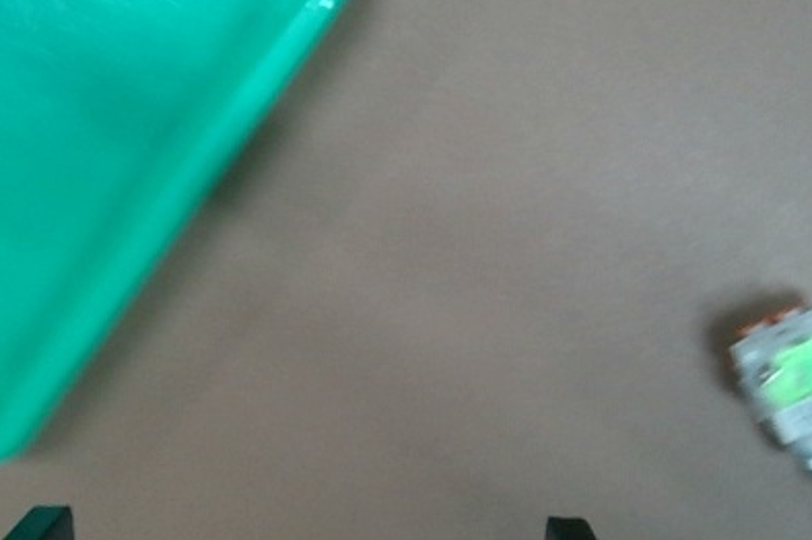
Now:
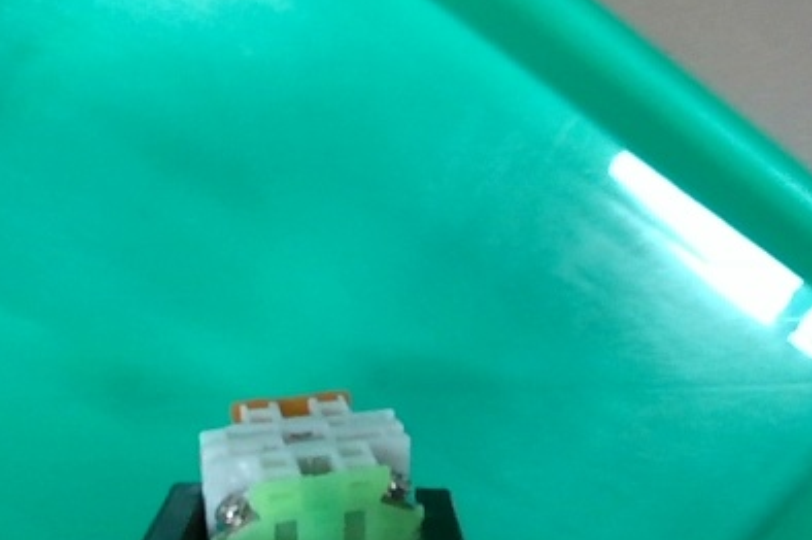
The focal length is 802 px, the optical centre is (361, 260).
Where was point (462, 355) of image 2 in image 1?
out of view
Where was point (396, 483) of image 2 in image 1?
moved
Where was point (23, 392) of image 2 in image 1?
out of view
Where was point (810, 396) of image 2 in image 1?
out of view
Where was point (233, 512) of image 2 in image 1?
moved
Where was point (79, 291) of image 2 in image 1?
out of view
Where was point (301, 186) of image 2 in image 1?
out of view
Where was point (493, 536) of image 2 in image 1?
out of view
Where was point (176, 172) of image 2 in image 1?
out of view
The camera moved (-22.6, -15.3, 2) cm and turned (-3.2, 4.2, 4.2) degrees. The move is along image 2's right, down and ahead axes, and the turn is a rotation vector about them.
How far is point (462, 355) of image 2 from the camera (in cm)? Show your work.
Match in image 1: out of view, so can't triangulate
Depth by eye ≈ 23.9 cm
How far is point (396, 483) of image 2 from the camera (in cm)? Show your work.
Match in image 1: it moved, so can't triangulate
Depth by eye ≈ 13.8 cm
